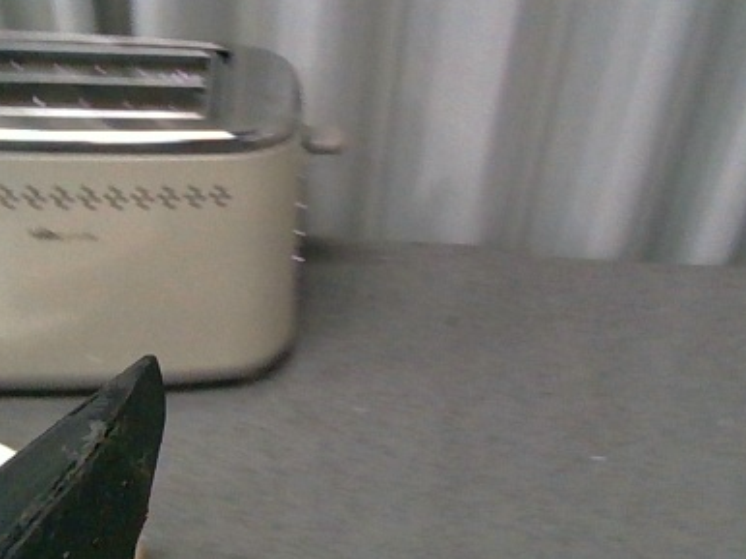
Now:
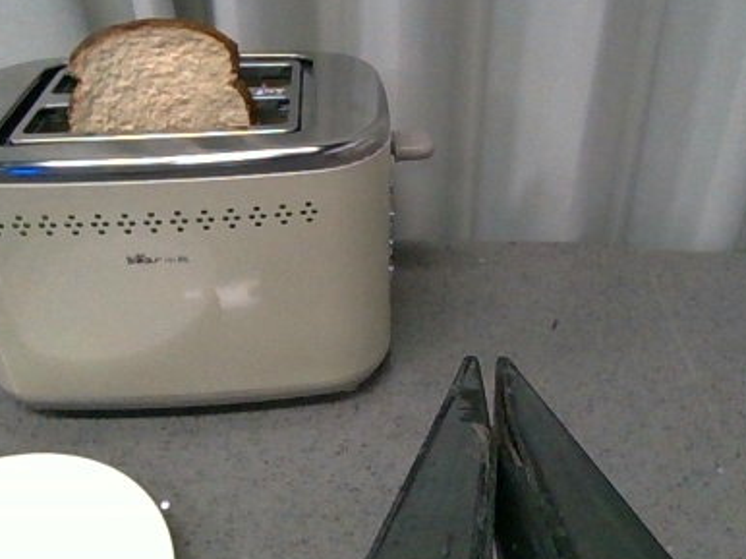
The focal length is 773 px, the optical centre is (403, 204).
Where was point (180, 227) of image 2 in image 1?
[87, 204]
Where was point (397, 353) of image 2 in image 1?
[300, 342]
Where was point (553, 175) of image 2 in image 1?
[458, 178]
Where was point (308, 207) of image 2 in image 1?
[218, 192]
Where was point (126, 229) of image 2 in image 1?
[30, 203]
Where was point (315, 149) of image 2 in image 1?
[228, 136]
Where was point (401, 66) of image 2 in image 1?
[317, 64]
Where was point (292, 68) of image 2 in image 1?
[209, 58]
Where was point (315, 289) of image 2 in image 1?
[220, 273]
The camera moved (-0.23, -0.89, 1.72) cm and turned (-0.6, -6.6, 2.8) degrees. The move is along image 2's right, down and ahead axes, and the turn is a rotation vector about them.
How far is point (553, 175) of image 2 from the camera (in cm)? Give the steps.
In image 1: (458, 178)
Lens distortion: small
Without the rotation = (458, 178) rotated by (0.6, 6.6, -2.8) degrees = (547, 165)
Disparity in y = 165 - 175 = -10 px
Pixels from centre = 165 - 204 = -39 px
Depth = (focal length × move down - pixels from centre × move ahead) / disparity = (773 × (-0.89) - (-39) × 1.72) / (-10) = (-687.97 - (-67.08)) / (-10) = -620.89 / (-10) = 62.1 cm
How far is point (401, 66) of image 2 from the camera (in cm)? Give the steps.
In image 1: (317, 64)
Lens distortion: small
Without the rotation = (317, 64) rotated by (0.6, 6.6, -2.8) degrees = (399, 59)
Disparity in y = 59 - 66 = -7 px, too small to triangulate
Estimated depth ≈ 58.0 cm
